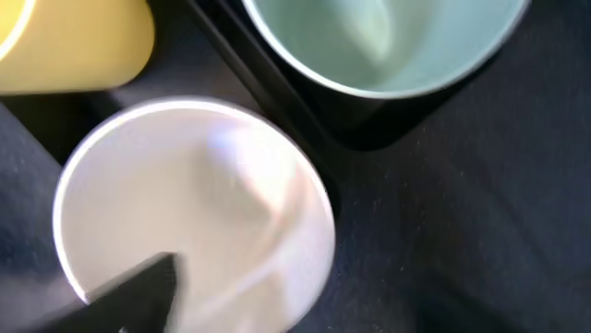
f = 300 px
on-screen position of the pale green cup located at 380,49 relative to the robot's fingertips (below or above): Above.
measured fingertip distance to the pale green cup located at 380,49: 0.118m.
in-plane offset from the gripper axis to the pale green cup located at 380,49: 0.042m right, then 0.058m up.
